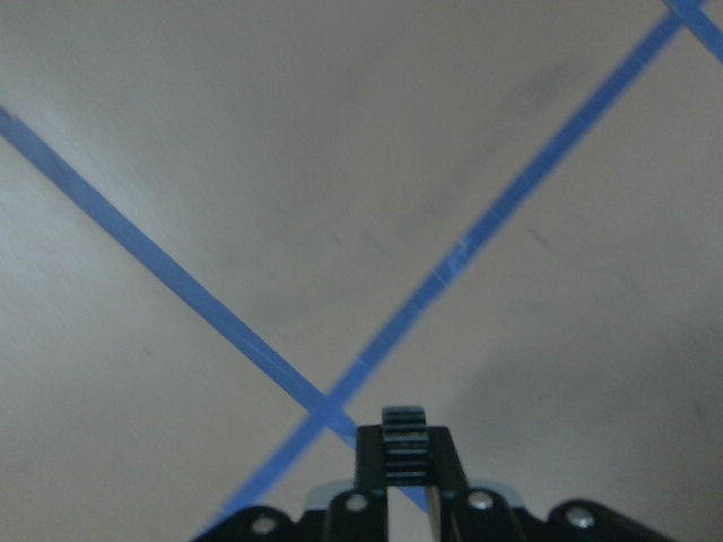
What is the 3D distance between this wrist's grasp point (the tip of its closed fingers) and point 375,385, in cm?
7.3

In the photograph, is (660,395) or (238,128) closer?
(238,128)

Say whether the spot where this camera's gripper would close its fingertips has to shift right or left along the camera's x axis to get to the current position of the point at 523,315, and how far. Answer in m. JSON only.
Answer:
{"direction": "right", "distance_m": 0.060}

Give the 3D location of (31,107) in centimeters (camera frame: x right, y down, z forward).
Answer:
(-13.8, -6.8, 21.6)

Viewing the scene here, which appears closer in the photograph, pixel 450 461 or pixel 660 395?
pixel 450 461

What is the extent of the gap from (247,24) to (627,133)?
0.17 metres

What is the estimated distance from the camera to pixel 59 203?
219 mm

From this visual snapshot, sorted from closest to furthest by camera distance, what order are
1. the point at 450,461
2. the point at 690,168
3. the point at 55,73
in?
the point at 450,461 < the point at 55,73 < the point at 690,168

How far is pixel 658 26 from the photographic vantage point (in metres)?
0.23

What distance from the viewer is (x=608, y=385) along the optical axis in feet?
0.79

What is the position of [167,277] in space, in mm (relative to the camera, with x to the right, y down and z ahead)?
(-84, 3, 224)

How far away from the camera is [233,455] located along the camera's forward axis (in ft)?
0.76

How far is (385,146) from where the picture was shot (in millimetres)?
227

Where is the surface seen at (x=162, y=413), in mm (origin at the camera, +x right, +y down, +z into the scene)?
(-87, 62, 227)

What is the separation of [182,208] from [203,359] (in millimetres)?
66

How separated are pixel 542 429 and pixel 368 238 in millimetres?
118

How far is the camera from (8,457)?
0.22 meters

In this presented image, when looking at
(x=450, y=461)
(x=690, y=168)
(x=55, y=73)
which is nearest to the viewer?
(x=450, y=461)

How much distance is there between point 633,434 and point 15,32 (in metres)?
0.32

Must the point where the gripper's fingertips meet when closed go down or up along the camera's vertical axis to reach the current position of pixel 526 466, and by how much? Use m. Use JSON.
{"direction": "down", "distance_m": 0.032}

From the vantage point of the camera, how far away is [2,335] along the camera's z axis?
221mm

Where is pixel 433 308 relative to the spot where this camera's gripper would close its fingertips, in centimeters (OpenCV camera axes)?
(1.9, -4.1, 7.3)

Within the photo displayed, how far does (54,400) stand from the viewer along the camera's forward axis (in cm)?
22.4

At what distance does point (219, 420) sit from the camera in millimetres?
229

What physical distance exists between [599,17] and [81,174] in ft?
0.76

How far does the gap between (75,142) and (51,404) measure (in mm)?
112
